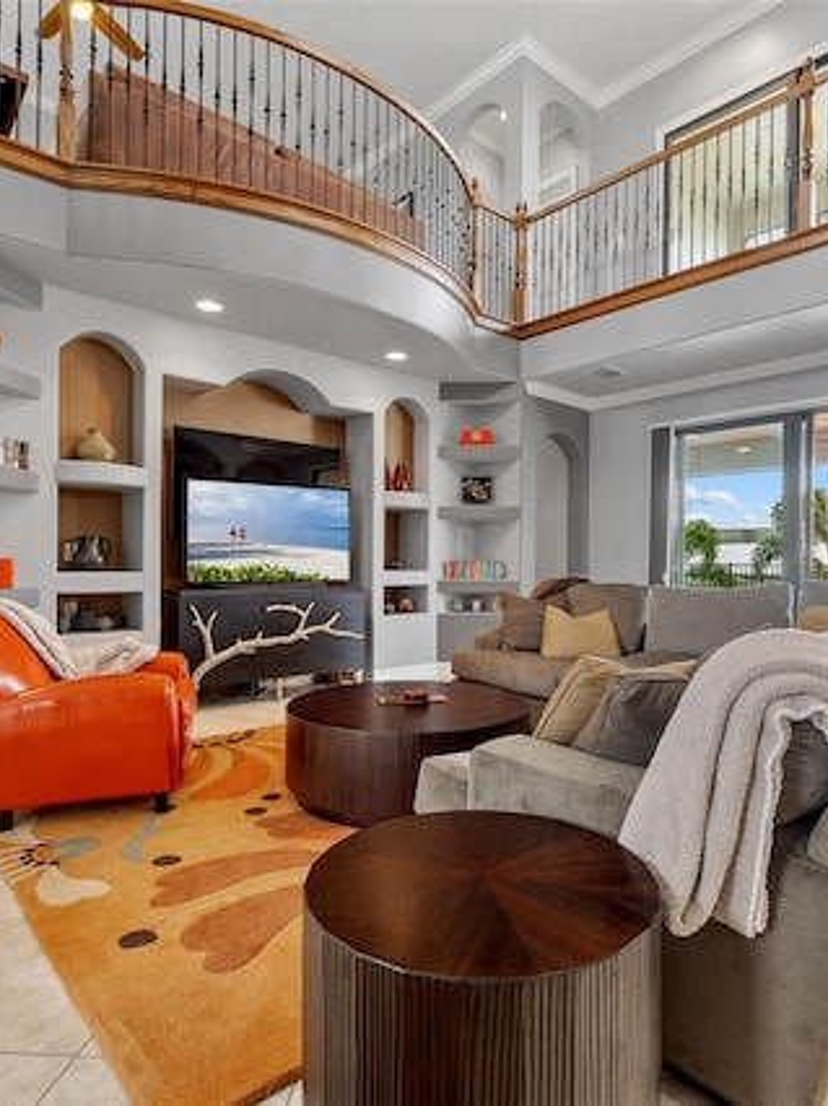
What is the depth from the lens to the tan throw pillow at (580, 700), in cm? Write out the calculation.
Opposite edges: (604, 657), (545, 741)
Real size across the line of sight ≈ 26.5 cm
Size in pixels = √((604 - 545)² + (741 - 657)²) = 103 px
Focal length ≈ 700 px
Distance from the camera = focal length · real size / size in pixels = 700 · 26.5 / 103 = 180.1 cm
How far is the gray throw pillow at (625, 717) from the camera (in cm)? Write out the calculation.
Opposite edges: (661, 667), (615, 762)
Real size across the line of sight ≈ 23.3 cm
Size in pixels = √((661 - 615)² + (762 - 667)²) = 106 px
Distance from the camera = focal length · real size / size in pixels = 700 · 23.3 / 106 = 153.9 cm
